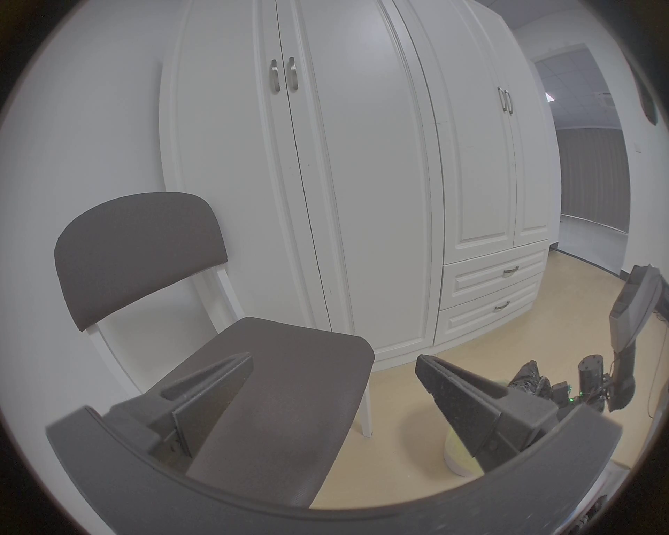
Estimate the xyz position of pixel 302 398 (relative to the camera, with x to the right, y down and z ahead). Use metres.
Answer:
(-0.046, 0.188, 0.223)

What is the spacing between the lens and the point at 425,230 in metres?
0.497

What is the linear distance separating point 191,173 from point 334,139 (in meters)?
0.389

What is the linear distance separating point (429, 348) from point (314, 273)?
2.002ft

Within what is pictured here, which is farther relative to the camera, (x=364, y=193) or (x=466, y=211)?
(x=466, y=211)

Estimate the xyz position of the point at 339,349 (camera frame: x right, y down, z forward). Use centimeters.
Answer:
(0.9, 14.7, 31.2)

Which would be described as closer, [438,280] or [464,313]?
[438,280]

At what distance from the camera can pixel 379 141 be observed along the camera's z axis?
401mm

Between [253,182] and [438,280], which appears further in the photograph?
[438,280]

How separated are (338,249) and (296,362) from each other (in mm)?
303

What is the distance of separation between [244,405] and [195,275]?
0.432 metres

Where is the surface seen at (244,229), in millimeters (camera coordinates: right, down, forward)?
(-238, -103, 442)

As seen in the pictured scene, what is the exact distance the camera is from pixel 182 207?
1.064 feet

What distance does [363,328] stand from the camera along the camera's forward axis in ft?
1.953

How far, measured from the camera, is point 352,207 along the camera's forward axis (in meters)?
0.456

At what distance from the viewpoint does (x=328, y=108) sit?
1.182 feet

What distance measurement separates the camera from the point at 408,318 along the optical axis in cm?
60.4

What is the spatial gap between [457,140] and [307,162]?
1.501 feet

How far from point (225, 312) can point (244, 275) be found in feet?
0.513

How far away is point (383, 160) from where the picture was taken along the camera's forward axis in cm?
41.9

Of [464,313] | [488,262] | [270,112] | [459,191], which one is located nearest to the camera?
[270,112]

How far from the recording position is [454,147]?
41.6cm

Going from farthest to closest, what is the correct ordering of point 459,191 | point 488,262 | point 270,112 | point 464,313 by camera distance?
point 464,313
point 488,262
point 459,191
point 270,112
